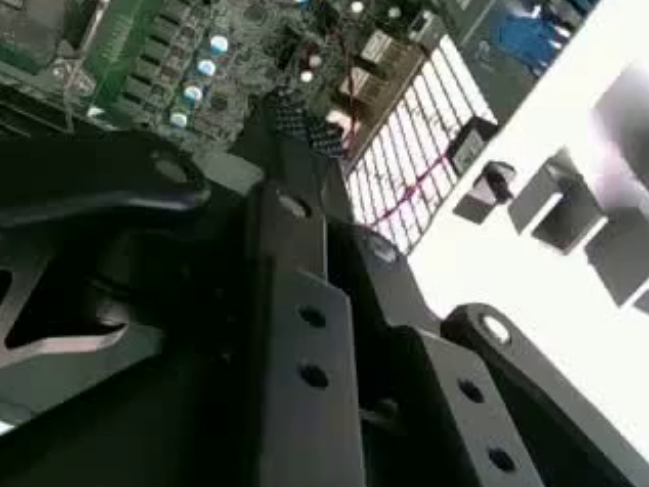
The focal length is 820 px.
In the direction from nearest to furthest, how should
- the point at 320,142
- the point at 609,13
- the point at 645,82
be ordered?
1. the point at 320,142
2. the point at 609,13
3. the point at 645,82

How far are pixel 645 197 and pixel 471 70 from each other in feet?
0.620

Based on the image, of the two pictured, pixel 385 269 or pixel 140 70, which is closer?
pixel 385 269

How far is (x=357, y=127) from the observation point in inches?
13.70

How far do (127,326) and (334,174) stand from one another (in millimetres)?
53

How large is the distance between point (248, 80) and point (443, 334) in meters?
0.260

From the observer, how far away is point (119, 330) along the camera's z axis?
107 millimetres

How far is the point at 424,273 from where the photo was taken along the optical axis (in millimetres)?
238

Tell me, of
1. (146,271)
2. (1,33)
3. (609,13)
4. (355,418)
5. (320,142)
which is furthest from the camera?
(1,33)

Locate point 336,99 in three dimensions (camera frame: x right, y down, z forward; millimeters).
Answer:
(5, -62, 352)

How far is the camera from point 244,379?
0.265ft

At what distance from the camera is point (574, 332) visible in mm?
487

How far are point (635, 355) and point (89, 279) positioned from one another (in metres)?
0.452

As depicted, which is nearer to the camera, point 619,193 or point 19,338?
point 19,338

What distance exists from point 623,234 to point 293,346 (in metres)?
0.380

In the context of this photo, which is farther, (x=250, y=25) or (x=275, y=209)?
(x=250, y=25)

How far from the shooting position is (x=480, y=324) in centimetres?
12.0

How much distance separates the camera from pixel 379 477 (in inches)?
3.43

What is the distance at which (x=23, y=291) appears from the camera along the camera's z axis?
0.095m

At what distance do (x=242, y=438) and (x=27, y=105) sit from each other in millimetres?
323

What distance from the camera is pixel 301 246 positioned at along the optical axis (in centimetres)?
10.9

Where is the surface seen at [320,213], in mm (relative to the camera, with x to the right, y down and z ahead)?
(-1, -4, 122)

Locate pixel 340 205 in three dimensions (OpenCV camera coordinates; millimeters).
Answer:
(2, -6, 136)
